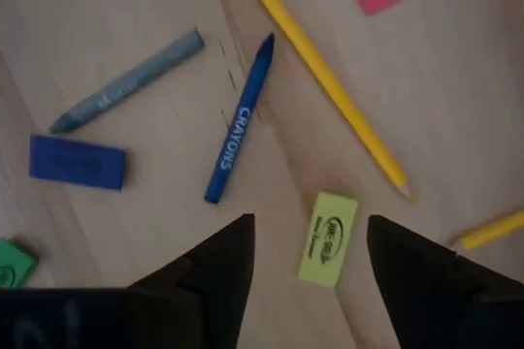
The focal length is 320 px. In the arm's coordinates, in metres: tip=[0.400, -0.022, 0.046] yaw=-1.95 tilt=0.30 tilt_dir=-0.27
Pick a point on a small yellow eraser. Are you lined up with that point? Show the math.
Small yellow eraser: pixel (336, 207)
Going straight down, the gripper lands at: (312, 210)
Gap right in the image ~ 0.012 m
Gap up in the image ~ 0.002 m
Image right, in the arm's axes = (cos(yaw), sin(yaw)) = (cos(-1.95), sin(-1.95)) = (-0.370, -0.929)
Image up, in the arm's axes = (-sin(yaw), cos(yaw)) = (0.929, -0.370)
Move = gap right * image right + gap up * image up = 0.012 * (-0.370, -0.929) + 0.002 * (0.929, -0.370) = (-0.003, -0.012) m
Goal = tip + move = (0.400, -0.022) + (-0.003, -0.012) = (0.397, -0.034) m
Distance to move = sqrt((-0.003)**2 + (-0.012)**2) = 0.012 m
Lined up (within 0.02 m)? 0.012 < 0.02, so yes
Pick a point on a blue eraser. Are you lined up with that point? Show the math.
Blue eraser: pixel (72, 161)
Going straight down, the gripper lands at: (312, 210)
Gap right in the image ~ -0.119 m
Gap up in the image ~ 0.025 m
Image right, in the arm's axes = (cos(yaw), sin(yaw)) = (cos(-1.95), sin(-1.95)) = (-0.370, -0.929)
Image up, in the arm's axes = (-sin(yaw), cos(yaw)) = (0.929, -0.370)
Move = gap right * image right + gap up * image up = -0.119 * (-0.370, -0.929) + 0.025 * (0.929, -0.370) = (0.067, 0.101) m
Goal = tip + move = (0.400, -0.022) + (0.067, 0.101) = (0.467, 0.079) m
Distance to move = sqrt(0.067**2 + 0.101**2) = 0.121 m
Lined up (within 0.02 m)? 0.121 >= 0.02, so no
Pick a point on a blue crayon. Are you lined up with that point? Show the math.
Blue crayon: pixel (234, 139)
Going straight down, the gripper lands at: (312, 210)
Gap right in the image ~ -0.038 m
Gap up in the image ~ 0.036 m
Image right, in the arm's axes = (cos(yaw), sin(yaw)) = (cos(-1.95), sin(-1.95)) = (-0.370, -0.929)
Image up, in the arm's axes = (-sin(yaw), cos(yaw)) = (0.929, -0.370)
Move = gap right * image right + gap up * image up = -0.038 * (-0.370, -0.929) + 0.036 * (0.929, -0.370) = (0.048, 0.022) m
Goal = tip + move = (0.400, -0.022) + (0.048, 0.022) = (0.448, 0.000) m
Distance to move = sqrt(0.048**2 + 0.022**2) = 0.053 m
Lined up (within 0.02 m)? 0.053 >= 0.02, so no
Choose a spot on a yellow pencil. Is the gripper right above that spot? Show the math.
Yellow pencil: pixel (346, 106)
Going straight down, the gripper lands at: (312, 210)
Gap right in the image ~ 0.017 m
Gap up in the image ~ 0.052 m
Image right, in the arm's axes = (cos(yaw), sin(yaw)) = (cos(-1.95), sin(-1.95)) = (-0.370, -0.929)
Image up, in the arm's axes = (-sin(yaw), cos(yaw)) = (0.929, -0.370)
Move = gap right * image right + gap up * image up = 0.017 * (-0.370, -0.929) + 0.052 * (0.929, -0.370) = (0.042, -0.035) m
Goal = tip + move = (0.400, -0.022) + (0.042, -0.035) = (0.442, -0.057) m
Distance to move = sqrt(0.042**2 + (-0.035)**2) = 0.055 m
Lined up (within 0.02 m)? 0.055 >= 0.02, so no
